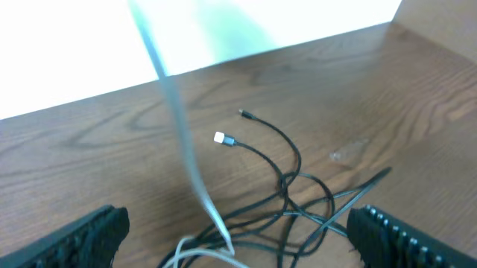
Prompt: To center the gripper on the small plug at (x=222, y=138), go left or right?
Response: left

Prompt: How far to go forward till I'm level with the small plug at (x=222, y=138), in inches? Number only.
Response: 10.8

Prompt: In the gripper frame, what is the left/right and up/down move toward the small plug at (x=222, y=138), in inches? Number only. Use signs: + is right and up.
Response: (-1.1, -4.1)

